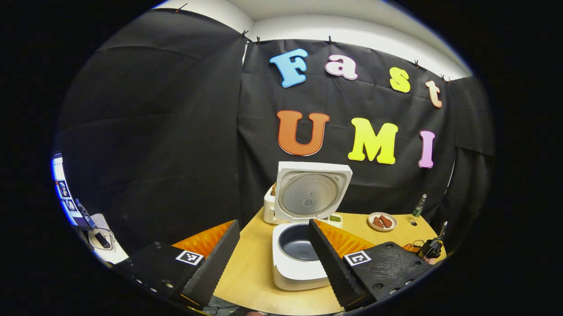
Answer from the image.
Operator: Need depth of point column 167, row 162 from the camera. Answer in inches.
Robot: 21.2 in
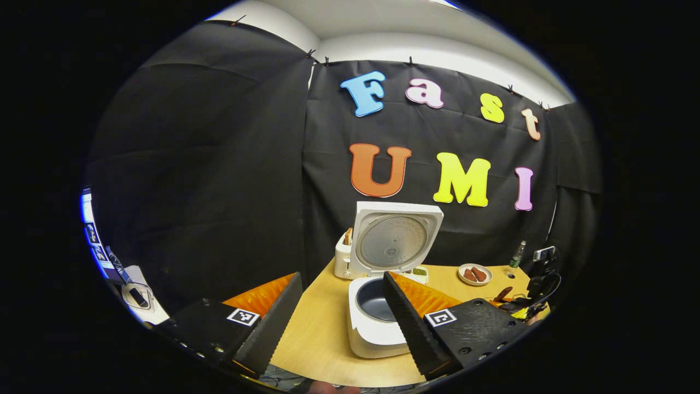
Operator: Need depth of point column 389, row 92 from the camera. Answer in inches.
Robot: 31.3 in
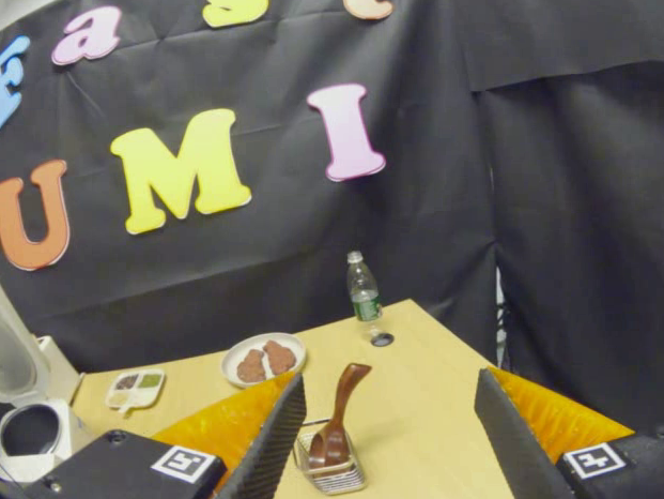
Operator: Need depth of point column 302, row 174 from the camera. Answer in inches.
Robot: 35.7 in
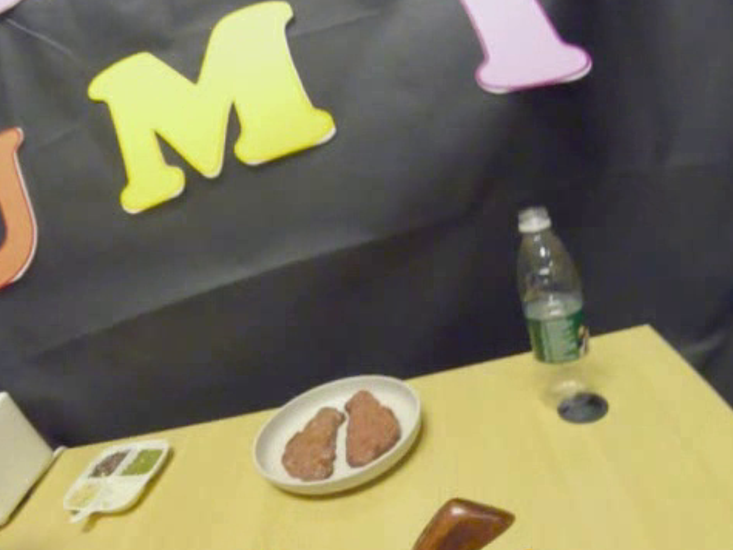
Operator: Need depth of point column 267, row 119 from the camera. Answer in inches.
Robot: 27.4 in
